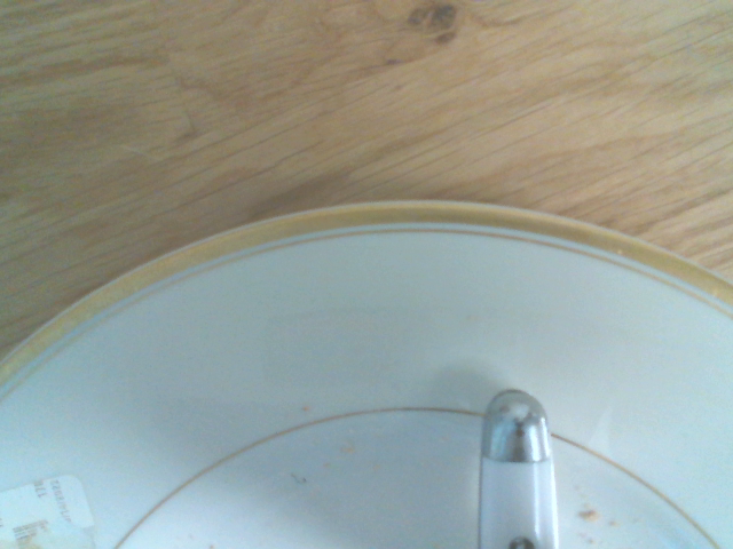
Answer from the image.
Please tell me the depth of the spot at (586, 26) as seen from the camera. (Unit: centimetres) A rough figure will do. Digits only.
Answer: 18
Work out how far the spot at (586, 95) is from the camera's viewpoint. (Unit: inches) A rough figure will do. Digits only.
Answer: 7
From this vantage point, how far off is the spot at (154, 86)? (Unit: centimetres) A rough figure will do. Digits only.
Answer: 18
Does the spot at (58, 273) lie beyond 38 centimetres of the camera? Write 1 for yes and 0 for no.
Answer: 0
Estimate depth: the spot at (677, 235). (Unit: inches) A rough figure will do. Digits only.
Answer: 7
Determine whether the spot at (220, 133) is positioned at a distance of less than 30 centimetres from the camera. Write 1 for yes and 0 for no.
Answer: 1
